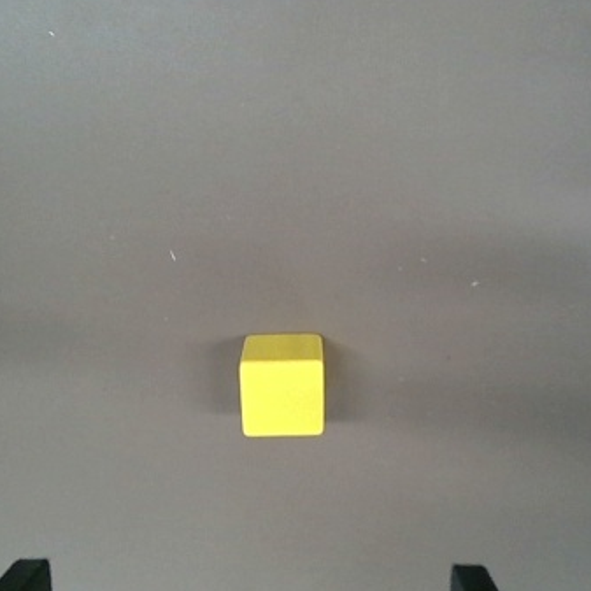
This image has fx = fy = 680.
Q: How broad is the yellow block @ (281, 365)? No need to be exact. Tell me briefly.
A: It's about 5 centimetres across.
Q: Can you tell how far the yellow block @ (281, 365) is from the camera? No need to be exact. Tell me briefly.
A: The yellow block @ (281, 365) sits about 40 centimetres away.
